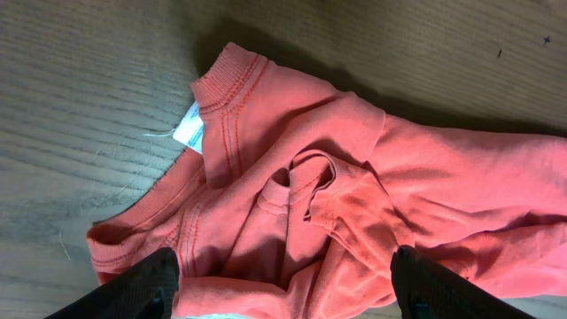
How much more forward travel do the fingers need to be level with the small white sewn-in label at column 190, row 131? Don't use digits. Nine centimetres.
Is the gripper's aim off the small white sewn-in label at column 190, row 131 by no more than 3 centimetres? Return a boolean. False
